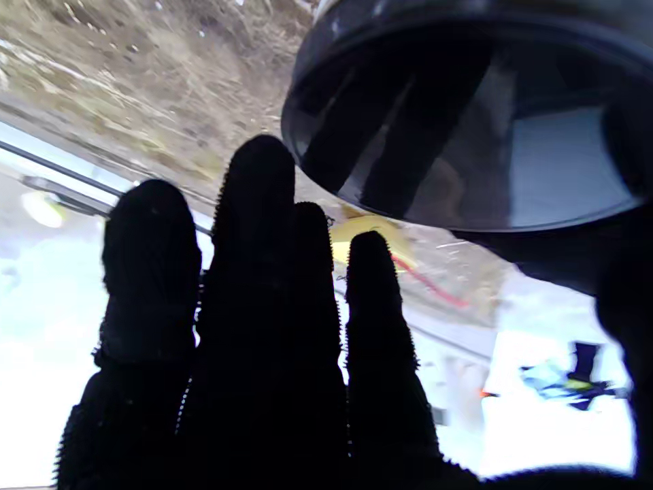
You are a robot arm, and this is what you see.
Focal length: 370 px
i need the depth for the point at (x=69, y=180)
[A] 71cm [B] 122cm [C] 42cm
-> C
Estimate the distance from the camera to the point at (x=43, y=286).
[A] 77cm [B] 38cm
-> B
how much behind the point at (x=88, y=153) is the point at (x=455, y=429)
[A] 30cm [B] 19cm [C] 46cm [D] 71cm
-> C
Depth estimate for the point at (x=537, y=323), please.
[A] 65cm [B] 34cm
-> A
Can you measure the point at (x=88, y=153) to the point at (x=43, y=286)?
[A] 15cm [B] 7cm [C] 4cm
-> A
